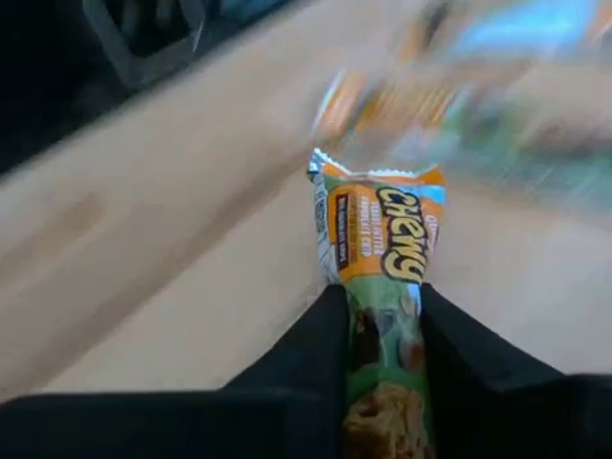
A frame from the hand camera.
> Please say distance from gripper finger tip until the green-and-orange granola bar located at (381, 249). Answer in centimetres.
1.8 centimetres
